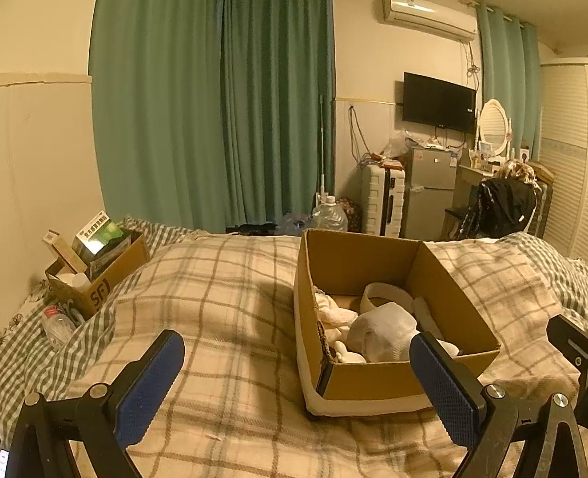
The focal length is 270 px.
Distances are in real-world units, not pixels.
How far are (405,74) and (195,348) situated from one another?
2.395m

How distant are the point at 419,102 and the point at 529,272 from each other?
6.881 ft

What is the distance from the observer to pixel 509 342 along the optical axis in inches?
10.95

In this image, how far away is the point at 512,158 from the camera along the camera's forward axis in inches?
75.91

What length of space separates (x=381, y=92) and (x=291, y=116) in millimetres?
796

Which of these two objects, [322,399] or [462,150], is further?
[462,150]

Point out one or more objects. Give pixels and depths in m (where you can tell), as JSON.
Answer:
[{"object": "small fridge", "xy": [429, 193], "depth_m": 1.879}, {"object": "plaid blanket", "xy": [227, 307], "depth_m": 0.312}, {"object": "open cardboard box", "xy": [400, 380], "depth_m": 0.191}, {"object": "plastic bottle", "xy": [56, 327]}, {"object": "black jacket", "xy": [505, 209], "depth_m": 1.130}, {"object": "water jug", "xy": [329, 218]}]

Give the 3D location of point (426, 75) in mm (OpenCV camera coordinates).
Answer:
(1132, -1439, 1860)

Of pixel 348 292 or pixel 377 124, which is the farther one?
pixel 377 124

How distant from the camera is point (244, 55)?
6.367 ft

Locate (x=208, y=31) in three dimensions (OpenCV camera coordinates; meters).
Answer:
(-0.634, -1.558, 1.530)

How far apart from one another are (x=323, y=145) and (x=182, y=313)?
216.7 cm

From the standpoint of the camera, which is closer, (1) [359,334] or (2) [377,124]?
(1) [359,334]

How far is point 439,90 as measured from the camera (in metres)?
1.845

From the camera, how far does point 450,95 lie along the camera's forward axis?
1.851 m

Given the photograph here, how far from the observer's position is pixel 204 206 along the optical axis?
69.82 inches

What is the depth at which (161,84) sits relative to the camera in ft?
3.496

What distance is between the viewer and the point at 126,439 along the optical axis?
51 mm
